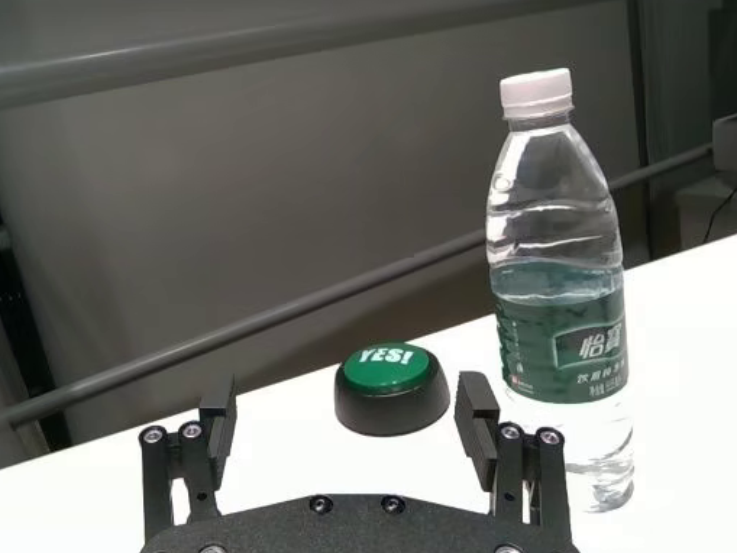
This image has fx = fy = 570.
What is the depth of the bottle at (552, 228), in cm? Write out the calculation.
Actual span ≈ 20.7 cm
Opposite edges: (544, 73), (567, 484)
Apparent span = √((567 - 544)² + (484 - 73)²) = 412 px
Depth = focal length × actual span / apparent span = 570 × 20.7 / 412 = 28.6 cm
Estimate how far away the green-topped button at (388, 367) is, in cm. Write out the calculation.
Actual span ≈ 6.0 cm
Opposite edges: (346, 373), (429, 363)
Apparent span = √((429 - 346)² + (373 - 363)²) = 84 px
Depth = focal length × actual span / apparent span = 570 × 6.0 / 84 = 40.7 cm
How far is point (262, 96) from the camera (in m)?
0.866
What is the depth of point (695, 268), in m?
0.541
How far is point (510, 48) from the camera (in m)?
1.050
